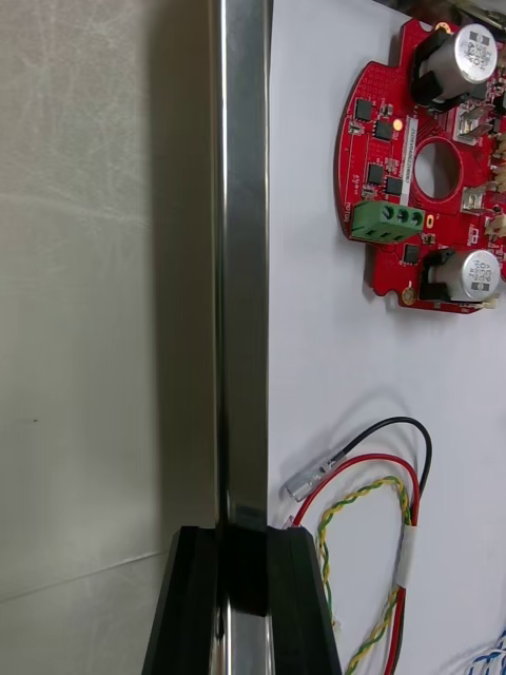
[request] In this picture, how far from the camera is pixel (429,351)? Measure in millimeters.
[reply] 164
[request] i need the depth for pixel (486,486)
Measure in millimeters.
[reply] 190
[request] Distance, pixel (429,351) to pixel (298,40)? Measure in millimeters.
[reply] 117
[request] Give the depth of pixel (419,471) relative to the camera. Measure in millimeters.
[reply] 169
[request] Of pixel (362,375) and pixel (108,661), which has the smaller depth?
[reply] pixel (108,661)
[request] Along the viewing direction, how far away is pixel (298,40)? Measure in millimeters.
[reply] 121
